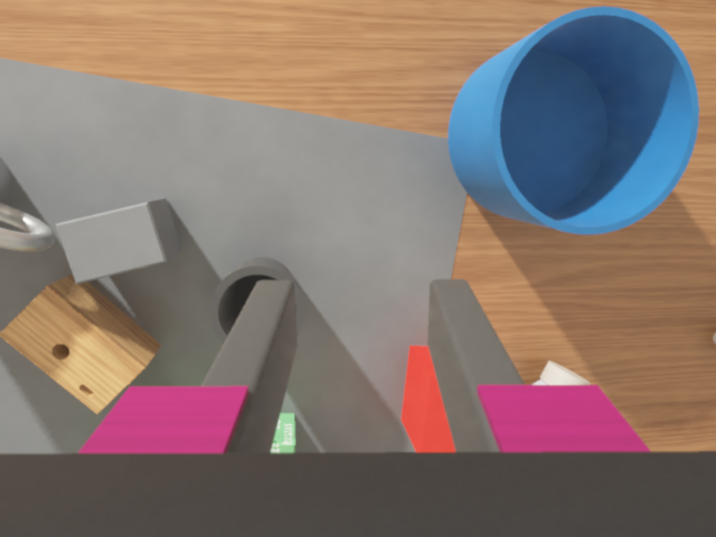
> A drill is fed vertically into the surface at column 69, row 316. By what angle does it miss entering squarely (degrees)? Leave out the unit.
1
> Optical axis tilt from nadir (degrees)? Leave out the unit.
13
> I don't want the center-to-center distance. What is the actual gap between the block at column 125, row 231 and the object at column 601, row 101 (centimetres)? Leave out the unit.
19
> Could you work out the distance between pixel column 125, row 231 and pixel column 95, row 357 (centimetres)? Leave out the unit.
8
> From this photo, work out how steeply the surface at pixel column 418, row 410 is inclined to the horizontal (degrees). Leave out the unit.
90
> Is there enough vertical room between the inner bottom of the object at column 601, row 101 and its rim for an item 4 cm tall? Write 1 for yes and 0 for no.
1
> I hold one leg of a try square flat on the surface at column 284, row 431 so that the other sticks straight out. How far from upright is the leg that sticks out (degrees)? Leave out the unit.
90
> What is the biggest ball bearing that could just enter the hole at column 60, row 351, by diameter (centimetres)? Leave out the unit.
1
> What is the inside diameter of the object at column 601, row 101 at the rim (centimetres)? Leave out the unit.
11
